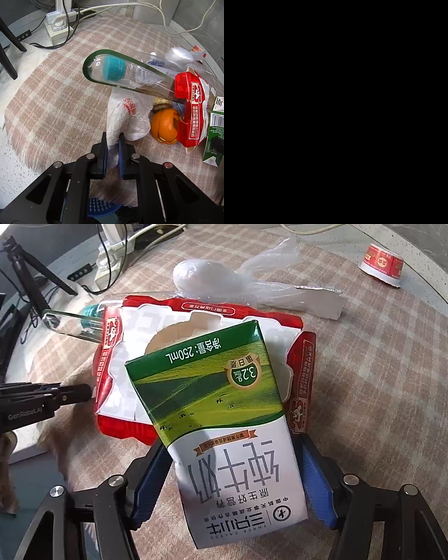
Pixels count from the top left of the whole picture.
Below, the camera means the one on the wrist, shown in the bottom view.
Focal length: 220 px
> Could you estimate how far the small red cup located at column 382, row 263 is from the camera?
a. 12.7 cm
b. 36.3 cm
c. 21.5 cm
c. 21.5 cm
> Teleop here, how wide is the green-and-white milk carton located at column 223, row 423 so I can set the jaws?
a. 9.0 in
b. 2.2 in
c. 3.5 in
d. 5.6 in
b. 2.2 in
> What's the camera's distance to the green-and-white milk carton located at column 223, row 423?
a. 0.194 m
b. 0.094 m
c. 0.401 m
b. 0.094 m
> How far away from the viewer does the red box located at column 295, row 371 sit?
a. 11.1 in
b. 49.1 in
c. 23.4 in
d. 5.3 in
d. 5.3 in
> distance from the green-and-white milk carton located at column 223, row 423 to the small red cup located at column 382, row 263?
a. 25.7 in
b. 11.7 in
b. 11.7 in
